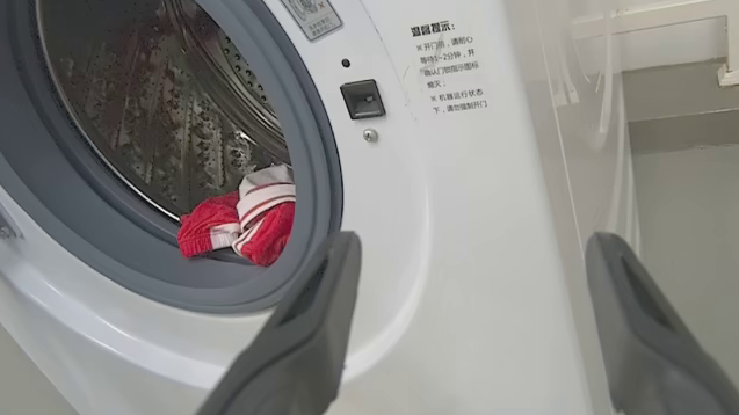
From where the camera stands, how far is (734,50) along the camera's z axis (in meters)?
0.90

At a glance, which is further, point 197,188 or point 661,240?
point 661,240

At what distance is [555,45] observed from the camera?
1.024 feet

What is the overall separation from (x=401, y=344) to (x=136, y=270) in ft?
0.85

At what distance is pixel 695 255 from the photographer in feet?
2.46

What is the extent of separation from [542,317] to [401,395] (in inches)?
5.86

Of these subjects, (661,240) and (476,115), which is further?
(661,240)

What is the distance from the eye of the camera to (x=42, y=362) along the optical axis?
0.66 meters

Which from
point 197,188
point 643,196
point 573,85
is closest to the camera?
point 573,85

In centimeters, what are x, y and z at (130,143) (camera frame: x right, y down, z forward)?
(-25.0, -6.9, 63.7)

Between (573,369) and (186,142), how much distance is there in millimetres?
556

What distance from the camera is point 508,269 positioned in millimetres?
327

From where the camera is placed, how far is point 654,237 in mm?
815

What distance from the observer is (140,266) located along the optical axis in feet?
1.76

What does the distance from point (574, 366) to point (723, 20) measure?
858 mm

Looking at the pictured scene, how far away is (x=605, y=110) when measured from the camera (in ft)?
1.62

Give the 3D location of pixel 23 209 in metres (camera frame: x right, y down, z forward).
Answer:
(-0.296, 0.000, 0.533)

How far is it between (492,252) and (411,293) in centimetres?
7.5

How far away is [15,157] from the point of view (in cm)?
51.2

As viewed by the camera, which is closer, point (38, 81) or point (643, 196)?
point (38, 81)

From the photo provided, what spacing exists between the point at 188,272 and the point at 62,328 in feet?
0.51

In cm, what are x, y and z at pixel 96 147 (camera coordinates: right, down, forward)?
(-26.0, -5.9, 58.4)

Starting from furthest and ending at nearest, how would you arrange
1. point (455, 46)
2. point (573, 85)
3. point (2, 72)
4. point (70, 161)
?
point (70, 161) → point (2, 72) → point (573, 85) → point (455, 46)
